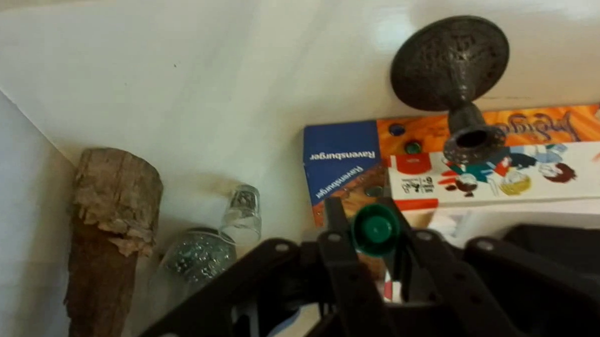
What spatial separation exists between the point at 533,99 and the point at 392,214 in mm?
269

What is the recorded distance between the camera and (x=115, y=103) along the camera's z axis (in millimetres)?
357

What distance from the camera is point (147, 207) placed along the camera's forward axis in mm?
406

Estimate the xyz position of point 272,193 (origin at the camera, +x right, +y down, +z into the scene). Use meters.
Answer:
(-0.036, 0.033, 0.466)

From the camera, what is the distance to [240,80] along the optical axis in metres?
0.329

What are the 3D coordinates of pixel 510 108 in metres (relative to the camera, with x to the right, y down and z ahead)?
(0.195, -0.056, 0.344)

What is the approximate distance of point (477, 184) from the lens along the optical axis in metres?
0.290

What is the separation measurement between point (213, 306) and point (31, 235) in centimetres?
38.0

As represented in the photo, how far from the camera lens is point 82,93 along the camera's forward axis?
0.349m

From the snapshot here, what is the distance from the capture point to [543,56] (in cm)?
30.1

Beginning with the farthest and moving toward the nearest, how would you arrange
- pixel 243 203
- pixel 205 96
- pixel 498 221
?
pixel 243 203 → pixel 205 96 → pixel 498 221

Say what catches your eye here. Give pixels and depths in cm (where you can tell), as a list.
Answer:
- glass vase [198, 260]
- small glass [242, 213]
- game boxes [342, 156]: 33.6 cm
- dark metal candlestick [450, 66]: 29.0 cm
- bark-covered log [115, 205]: 37.3 cm

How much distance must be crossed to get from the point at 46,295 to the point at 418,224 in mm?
388

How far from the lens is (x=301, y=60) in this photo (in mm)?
311

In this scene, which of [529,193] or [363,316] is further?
[529,193]

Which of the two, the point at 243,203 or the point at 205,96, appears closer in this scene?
the point at 205,96

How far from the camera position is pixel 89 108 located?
0.363 meters

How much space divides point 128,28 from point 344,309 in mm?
293
